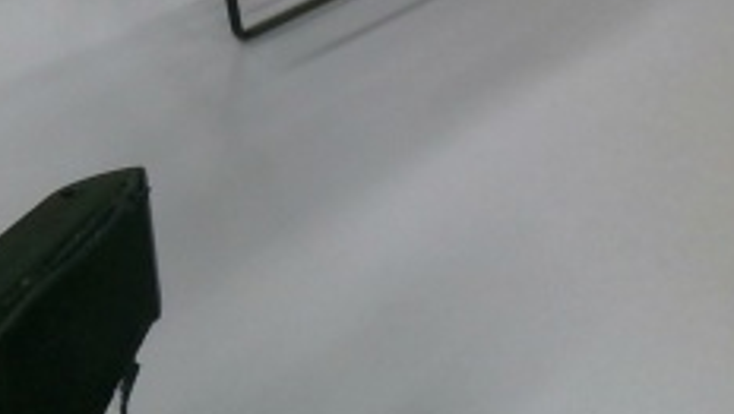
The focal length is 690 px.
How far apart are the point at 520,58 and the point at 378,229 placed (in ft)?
0.323

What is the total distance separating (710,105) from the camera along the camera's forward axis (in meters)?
0.248

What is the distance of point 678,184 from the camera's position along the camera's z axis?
0.226m

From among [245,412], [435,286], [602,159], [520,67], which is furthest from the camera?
[520,67]

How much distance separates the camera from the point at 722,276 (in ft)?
0.672

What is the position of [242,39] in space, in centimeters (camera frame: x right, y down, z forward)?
(-4.9, -6.6, 26.6)

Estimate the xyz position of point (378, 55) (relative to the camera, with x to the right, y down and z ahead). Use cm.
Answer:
(0.4, -5.9, 26.2)

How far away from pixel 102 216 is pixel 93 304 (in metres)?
0.010

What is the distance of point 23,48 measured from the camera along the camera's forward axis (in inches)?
10.29

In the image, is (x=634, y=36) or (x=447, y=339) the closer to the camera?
(x=447, y=339)

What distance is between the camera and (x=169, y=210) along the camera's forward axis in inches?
8.55

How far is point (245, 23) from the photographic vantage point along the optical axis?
0.894 ft

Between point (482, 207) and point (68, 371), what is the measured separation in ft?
0.531

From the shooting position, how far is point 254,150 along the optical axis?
23.3 centimetres

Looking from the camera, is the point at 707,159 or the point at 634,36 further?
the point at 634,36

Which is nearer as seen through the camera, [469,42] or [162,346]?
[162,346]

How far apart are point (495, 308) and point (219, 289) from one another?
0.079 metres

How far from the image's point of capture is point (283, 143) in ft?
0.770

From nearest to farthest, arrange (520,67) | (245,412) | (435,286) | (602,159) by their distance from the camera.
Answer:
1. (245,412)
2. (435,286)
3. (602,159)
4. (520,67)

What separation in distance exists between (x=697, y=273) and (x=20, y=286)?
19.2cm

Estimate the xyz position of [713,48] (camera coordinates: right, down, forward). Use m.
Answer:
(0.139, -0.063, 0.268)

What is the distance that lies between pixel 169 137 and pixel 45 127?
0.043m

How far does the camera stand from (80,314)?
0.249ft
